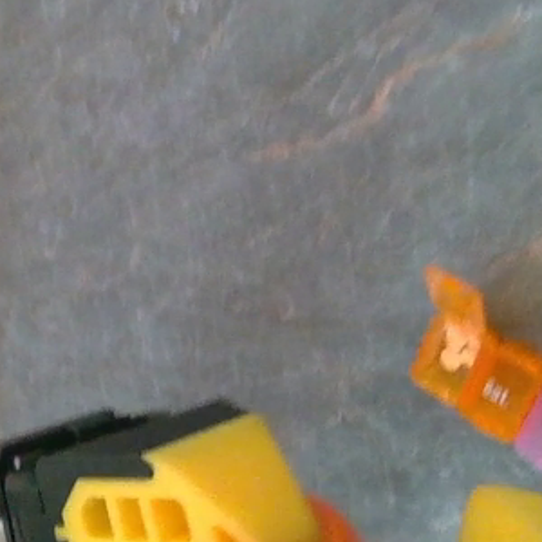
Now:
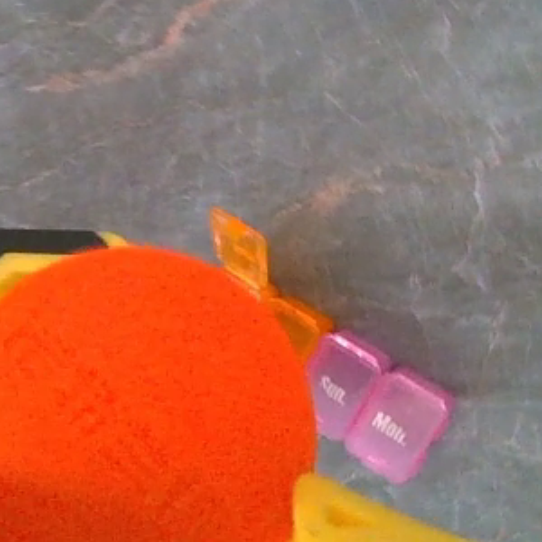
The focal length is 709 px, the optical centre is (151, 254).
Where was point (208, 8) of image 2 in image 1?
[411, 75]
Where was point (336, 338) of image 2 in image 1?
out of view
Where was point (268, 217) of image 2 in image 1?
[484, 266]
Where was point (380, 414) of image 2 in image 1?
out of view
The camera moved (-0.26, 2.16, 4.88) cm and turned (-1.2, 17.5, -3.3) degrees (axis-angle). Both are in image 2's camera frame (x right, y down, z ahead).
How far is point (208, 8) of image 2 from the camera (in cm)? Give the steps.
Match in image 1: (411, 75)
Lens distortion: small
Without the rotation = (411, 75) rotated by (1.2, -17.5, 3.3) degrees = (194, 79)
Shift in y = 79 - 8 = 71 px
Pixels from centre = 79 - 254 = -175 px
Depth = (focal length * move down - pixels from centre * move ahead) / shift = (709 * 2.16 - (-175) * 4.88) / 71 = (1531.44 - (-854)) / 71 = 2385.44 / 71 = 33.6 cm
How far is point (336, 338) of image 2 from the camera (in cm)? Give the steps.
Match in image 1: out of view, so can't triangulate
Depth ≈ 29.0 cm
